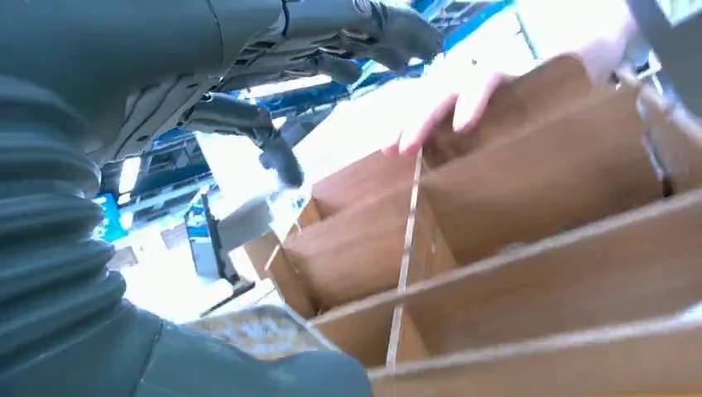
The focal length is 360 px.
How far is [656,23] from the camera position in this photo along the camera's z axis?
24.2cm
